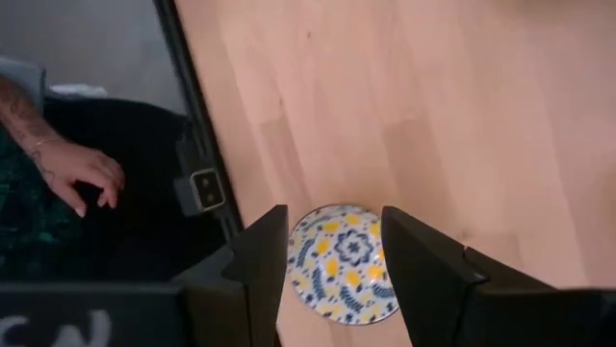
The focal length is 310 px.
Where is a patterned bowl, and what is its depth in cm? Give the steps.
Location: (337, 270)
Edge pixels: (325, 206), (350, 324)
Span in pixels = √((350 - 325)² + (324 - 206)²) = 121 px
Physical span ≈ 12.9 cm
Distance from the camera = focal length × physical span / span in pixels = 310 × 12.9 / 121 = 33.0 cm
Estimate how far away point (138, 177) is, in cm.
43.1
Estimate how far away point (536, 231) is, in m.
0.289
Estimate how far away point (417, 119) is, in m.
0.305
